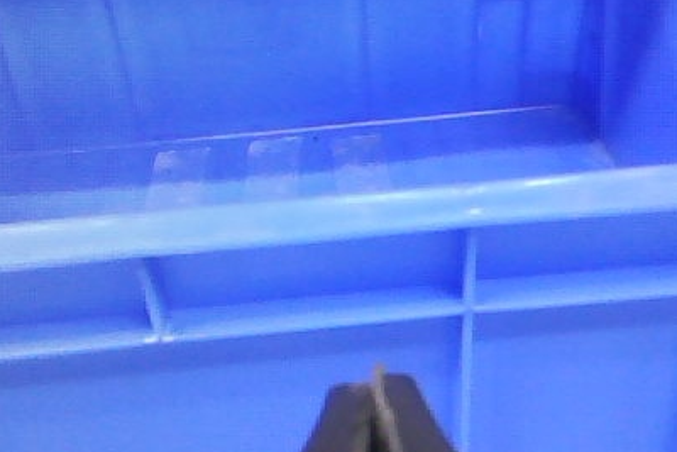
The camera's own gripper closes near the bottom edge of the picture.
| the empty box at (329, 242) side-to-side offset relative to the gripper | 0.008 metres to the left |
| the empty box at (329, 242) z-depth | 0.167 metres |
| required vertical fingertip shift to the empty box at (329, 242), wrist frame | 0.007 metres up |
